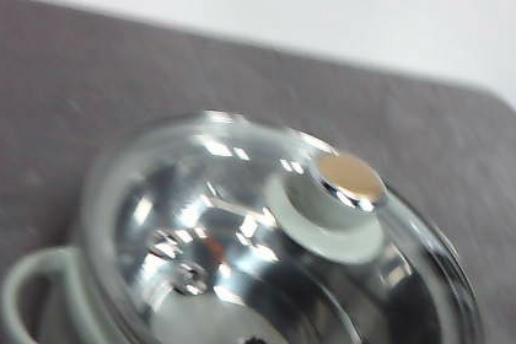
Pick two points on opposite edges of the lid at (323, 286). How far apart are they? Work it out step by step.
Real span ≈ 23.6 cm
Edge pixels: (81, 211), (479, 334)
Span in the image = sqrt((479 - 81)^2 + (334 - 211)^2) = 417 px
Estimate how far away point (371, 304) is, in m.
0.398
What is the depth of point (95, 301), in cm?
24.8
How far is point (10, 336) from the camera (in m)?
0.231
